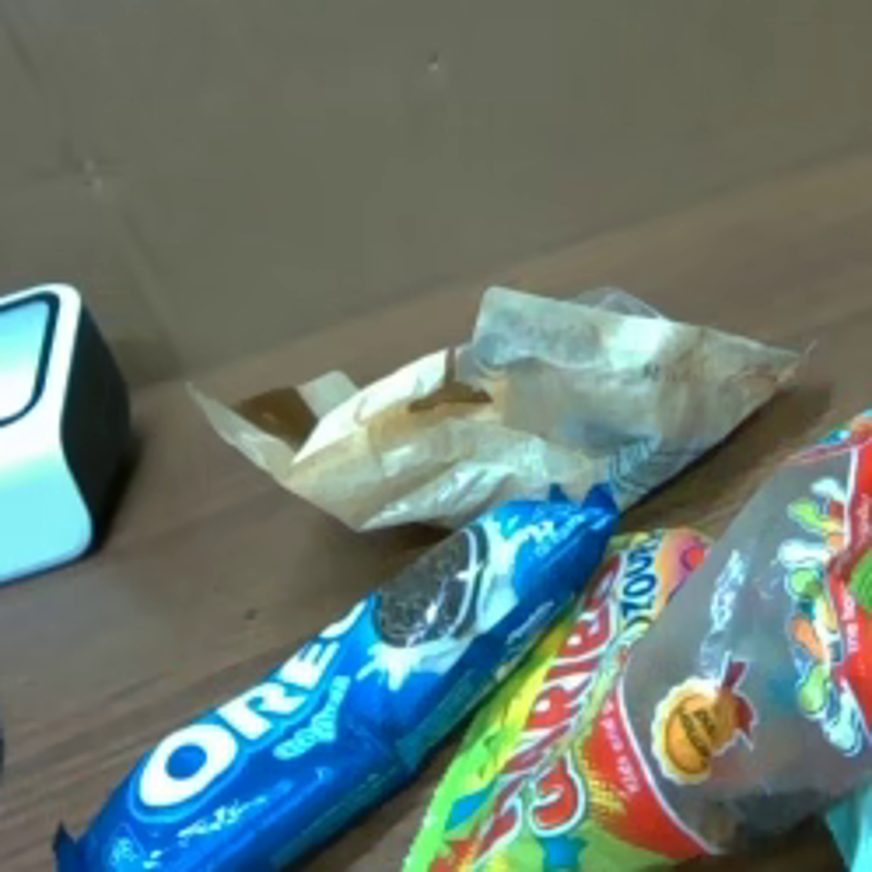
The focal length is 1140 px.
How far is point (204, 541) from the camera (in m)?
0.485
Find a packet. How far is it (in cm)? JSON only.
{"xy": [726, 698], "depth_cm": 24.8}
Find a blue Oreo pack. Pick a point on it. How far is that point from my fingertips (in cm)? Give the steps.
Where the fingertips would meet: pixel (537, 695), depth ≈ 9.5 cm
Blue Oreo pack: pixel (264, 775), depth ≈ 31.0 cm
Ahead = object depth - fingertip depth = 31.0 - 9.5 = 21.5 cm
Right of the fingertips ≈ -7.5 cm
Down from the fingertips ≈ 10.1 cm
Straight-line distance = sqrt(ahead^2 + right^2 + down^2) = sqrt(21.5^2 + (-7.5)^2 + 10.1^2) = 24.9 cm
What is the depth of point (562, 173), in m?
0.636
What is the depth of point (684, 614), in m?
0.267
